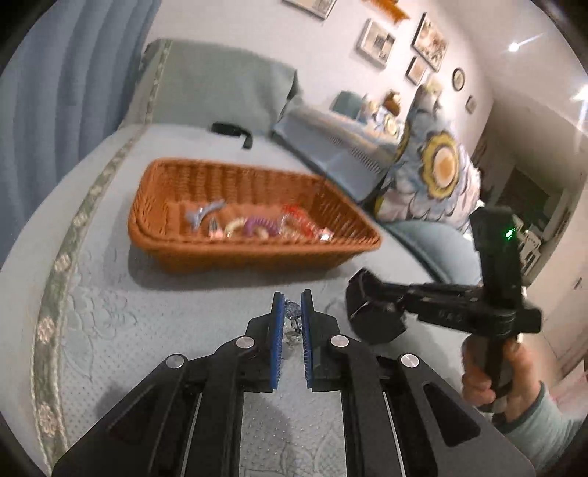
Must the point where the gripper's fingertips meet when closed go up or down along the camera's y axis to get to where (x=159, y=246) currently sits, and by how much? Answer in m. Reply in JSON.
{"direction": "up", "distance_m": 0.032}

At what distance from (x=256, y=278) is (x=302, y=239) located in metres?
0.070

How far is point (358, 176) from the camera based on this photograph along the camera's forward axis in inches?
25.01

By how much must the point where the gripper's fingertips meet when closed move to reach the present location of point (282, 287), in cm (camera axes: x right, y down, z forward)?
(-1.2, 1.5, 11.8)

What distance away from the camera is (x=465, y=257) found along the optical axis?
456mm

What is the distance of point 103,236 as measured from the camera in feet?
0.673

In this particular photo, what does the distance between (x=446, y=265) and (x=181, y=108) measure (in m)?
1.155

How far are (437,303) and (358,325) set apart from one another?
0.075 m

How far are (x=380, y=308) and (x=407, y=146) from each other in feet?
1.530

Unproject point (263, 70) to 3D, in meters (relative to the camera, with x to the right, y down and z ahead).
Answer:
(-0.152, -0.872, 0.894)

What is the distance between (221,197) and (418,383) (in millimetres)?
332

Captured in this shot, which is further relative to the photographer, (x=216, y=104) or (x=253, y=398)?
(x=216, y=104)

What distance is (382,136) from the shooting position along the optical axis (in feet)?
2.188

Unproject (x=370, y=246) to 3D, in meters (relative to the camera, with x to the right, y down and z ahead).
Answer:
(0.093, 0.005, 0.263)

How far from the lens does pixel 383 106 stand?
1.442 m

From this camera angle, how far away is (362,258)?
362 mm

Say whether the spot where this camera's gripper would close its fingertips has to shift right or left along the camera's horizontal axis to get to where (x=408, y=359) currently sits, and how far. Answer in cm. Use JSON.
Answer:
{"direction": "right", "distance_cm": 4.1}

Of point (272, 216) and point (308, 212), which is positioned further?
point (308, 212)

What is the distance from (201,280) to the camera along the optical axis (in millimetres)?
216

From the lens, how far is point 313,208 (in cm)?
39.1

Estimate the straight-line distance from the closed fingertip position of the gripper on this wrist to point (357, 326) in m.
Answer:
0.092

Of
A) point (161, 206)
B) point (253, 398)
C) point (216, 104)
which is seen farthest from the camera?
point (216, 104)

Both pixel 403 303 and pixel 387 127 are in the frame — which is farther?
pixel 387 127

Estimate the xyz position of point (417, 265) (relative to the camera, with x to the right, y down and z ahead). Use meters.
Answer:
(0.282, 0.053, 0.459)

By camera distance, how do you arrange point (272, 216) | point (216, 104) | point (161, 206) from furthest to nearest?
point (216, 104)
point (272, 216)
point (161, 206)

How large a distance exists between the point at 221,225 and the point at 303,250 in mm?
121

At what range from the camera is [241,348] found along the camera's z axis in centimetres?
7.6
